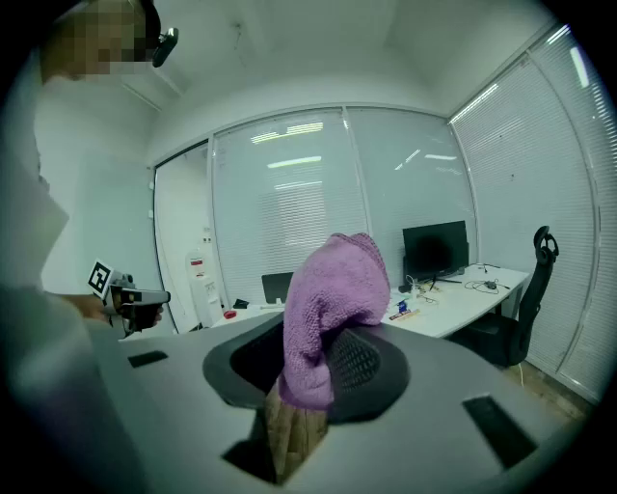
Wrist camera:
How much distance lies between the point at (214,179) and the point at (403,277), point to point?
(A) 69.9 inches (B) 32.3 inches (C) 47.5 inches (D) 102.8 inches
A
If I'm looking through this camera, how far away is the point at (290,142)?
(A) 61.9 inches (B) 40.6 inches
B
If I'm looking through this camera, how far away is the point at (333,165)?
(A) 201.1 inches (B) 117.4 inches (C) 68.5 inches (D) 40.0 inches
D
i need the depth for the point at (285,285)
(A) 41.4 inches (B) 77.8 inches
A
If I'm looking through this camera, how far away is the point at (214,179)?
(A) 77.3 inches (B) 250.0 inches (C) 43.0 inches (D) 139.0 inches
C
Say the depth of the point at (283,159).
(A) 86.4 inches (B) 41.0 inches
B
